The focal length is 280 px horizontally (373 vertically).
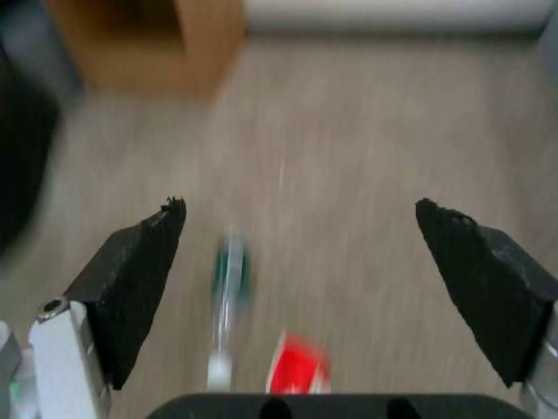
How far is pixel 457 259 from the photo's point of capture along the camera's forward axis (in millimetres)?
99

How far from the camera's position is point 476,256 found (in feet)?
0.294

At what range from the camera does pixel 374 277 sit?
16.93 inches

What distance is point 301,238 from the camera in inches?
18.39

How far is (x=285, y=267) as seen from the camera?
44.7 cm

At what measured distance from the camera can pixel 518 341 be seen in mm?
75

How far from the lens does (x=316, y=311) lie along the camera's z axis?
412 mm

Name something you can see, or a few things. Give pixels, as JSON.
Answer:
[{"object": "bottle", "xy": [228, 302]}, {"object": "wrapper", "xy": [297, 370]}]
